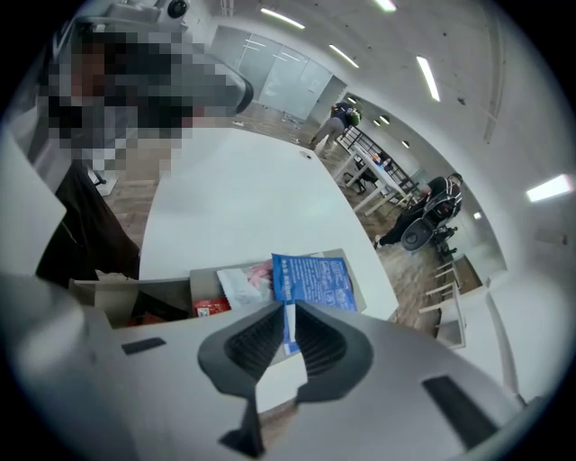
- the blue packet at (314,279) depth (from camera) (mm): 150
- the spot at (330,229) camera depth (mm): 371
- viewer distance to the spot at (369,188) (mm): 3193
